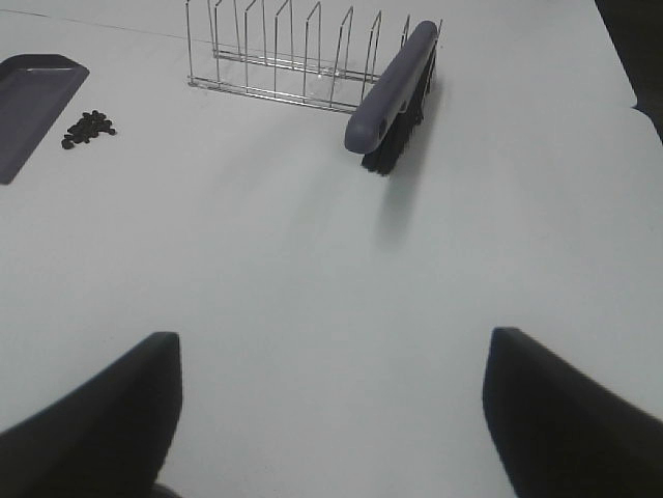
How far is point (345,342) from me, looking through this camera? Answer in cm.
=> 41.7 centimetres
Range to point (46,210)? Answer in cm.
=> 49.2 centimetres
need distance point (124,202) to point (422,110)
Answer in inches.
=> 14.5 inches
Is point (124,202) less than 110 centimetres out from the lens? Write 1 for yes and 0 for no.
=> 1
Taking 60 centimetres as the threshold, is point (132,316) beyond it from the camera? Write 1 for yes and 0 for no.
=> 0
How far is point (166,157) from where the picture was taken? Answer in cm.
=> 56.0 centimetres
